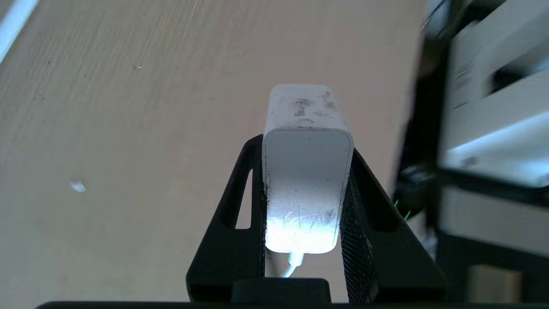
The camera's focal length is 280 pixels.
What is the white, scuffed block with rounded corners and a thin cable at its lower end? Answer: It looks like a power adapter.
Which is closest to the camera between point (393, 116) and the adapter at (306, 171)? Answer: The adapter at (306, 171).
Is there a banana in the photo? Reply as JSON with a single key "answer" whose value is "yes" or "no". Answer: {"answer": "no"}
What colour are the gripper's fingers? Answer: Black
